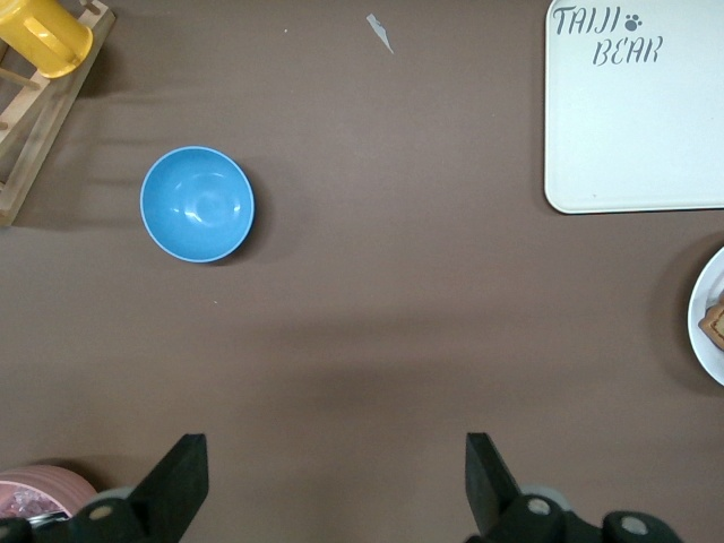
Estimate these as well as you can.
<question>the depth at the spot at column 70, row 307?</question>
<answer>Roughly 0.578 metres</answer>
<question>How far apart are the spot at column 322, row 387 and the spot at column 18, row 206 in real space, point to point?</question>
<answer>Roughly 0.456 metres</answer>
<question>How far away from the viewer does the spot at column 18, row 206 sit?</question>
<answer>Roughly 0.558 metres</answer>
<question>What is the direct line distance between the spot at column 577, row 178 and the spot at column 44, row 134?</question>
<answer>Roughly 0.662 metres</answer>
